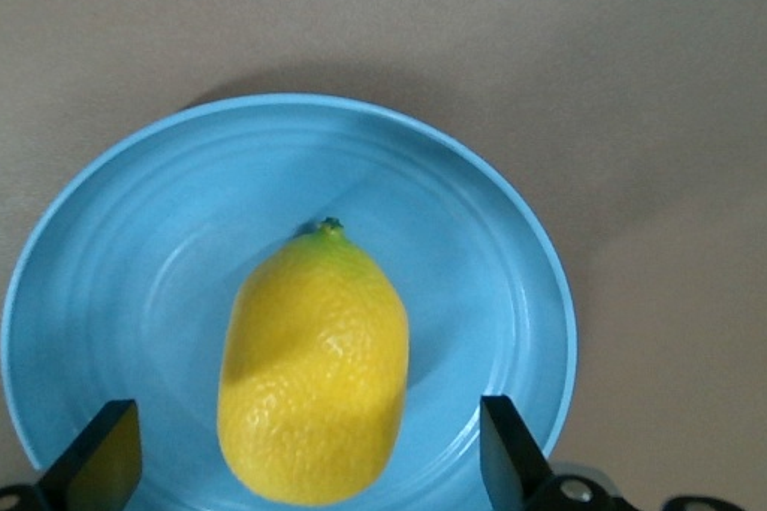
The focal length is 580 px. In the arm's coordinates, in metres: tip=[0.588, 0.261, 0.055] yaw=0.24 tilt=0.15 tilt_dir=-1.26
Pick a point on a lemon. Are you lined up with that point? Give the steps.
Lemon: at (313, 375)
Spot straight below the gripper: (311, 405)
Gap right in the image ≈ 0.002 m
Gap up in the image ≈ 0.020 m
Image right, in the arm's axes = (cos(yaw), sin(yaw)) = (cos(0.24), sin(0.24)) = (0.971, 0.238)
Image up, in the arm's axes = (-sin(yaw), cos(yaw)) = (-0.238, 0.971)
Move = gap right × image right + gap up × image up = 0.002 × (0.971, 0.238) + 0.020 × (-0.238, 0.971) = (-0.003, 0.020) m
Goal = tip + move = (0.588, 0.261) + (-0.003, 0.020) = (0.585, 0.281) m
Distance to move = √((-0.003)² + 0.020²) = 0.02022 m
Lined up (within 0.02 m)? 0.02022 ≥ 0.02, so no
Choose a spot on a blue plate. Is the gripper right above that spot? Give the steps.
Blue plate: at (133, 263)
Spot straight below the gripper: (311, 405)
Gap right in the image ≈ -0.061 m
Gap up in the image ≈ 0.027 m
Image right, in the arm's axes = (cos(yaw), sin(yaw)) = (cos(0.24), sin(0.24)) = (0.971, 0.238)
Image up, in the arm's axes = (-sin(yaw), cos(yaw)) = (-0.238, 0.971)
Move = gap right × image right + gap up × image up = -0.061 × (0.971, 0.238) + 0.027 × (-0.238, 0.971) = (-0.066, 0.012) m
Goal = tip + move = (0.588, 0.261) + (-0.066, 0.012) = (0.522, 0.273) m
Distance to move = √((-0.066)² + 0.012²) = 0.067 m
Lined up (within 0.02 m)? 0.067 ≥ 0.02, so no
